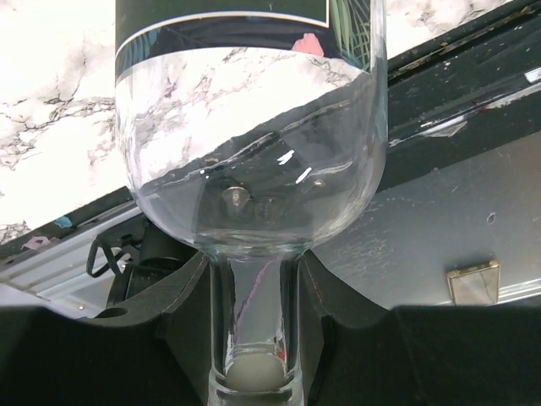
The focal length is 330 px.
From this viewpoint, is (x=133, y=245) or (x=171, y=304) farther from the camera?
(x=133, y=245)

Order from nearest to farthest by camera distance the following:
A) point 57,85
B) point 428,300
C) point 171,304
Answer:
point 171,304, point 57,85, point 428,300

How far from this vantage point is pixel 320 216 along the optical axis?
97mm

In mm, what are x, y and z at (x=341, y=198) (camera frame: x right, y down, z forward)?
(20, -3, 97)

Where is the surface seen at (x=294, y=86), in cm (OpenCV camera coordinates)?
(0.5, -2.9, 8.0)

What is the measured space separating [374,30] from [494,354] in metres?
0.087

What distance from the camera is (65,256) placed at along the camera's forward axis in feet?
1.453

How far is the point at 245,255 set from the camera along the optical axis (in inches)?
4.13

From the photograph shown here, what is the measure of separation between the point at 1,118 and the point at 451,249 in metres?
0.555

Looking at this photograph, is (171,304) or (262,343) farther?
(262,343)

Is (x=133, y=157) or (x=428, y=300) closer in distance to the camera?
(x=133, y=157)

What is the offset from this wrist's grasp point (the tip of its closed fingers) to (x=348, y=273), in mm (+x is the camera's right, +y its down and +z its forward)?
(125, 86, 372)

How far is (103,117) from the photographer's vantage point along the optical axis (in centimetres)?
28.5

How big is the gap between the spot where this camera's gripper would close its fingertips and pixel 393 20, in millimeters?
203

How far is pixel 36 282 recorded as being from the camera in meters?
0.485

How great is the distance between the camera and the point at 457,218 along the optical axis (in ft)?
1.403

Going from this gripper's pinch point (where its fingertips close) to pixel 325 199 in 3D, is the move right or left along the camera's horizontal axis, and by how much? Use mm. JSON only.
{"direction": "right", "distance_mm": 21}

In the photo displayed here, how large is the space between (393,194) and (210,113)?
1.116 feet

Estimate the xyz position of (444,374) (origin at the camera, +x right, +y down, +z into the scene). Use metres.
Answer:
(0.016, 0.015, 0.030)

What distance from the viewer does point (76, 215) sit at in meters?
0.392

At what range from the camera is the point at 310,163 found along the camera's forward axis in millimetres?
88

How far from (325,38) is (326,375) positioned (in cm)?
7.4

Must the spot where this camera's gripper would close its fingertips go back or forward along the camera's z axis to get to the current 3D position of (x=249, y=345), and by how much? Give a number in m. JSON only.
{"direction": "back", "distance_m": 0.034}

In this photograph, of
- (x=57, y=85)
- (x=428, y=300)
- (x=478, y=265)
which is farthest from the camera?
(x=428, y=300)

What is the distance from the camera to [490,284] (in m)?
0.559

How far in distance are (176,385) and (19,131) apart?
1.028 feet

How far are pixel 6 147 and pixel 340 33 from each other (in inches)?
13.54
